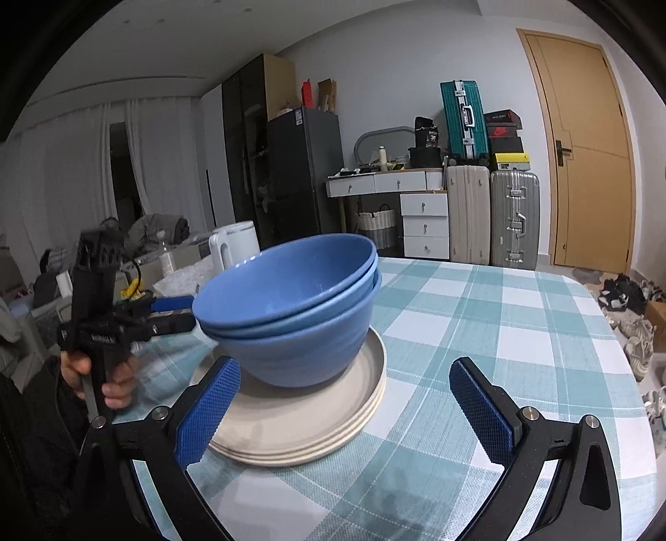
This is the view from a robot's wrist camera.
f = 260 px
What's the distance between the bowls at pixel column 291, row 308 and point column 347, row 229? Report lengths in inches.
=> They're about 98.2in apart.
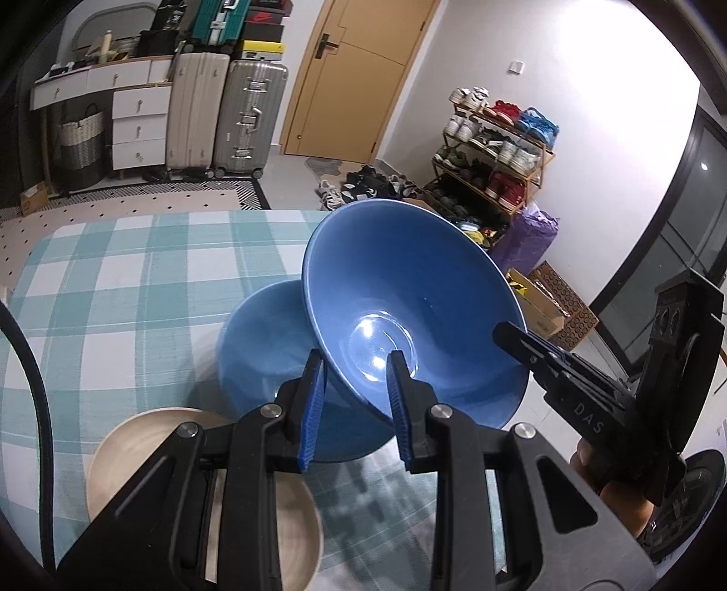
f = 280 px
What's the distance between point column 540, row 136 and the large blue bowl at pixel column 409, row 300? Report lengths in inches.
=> They're about 69.3in apart.
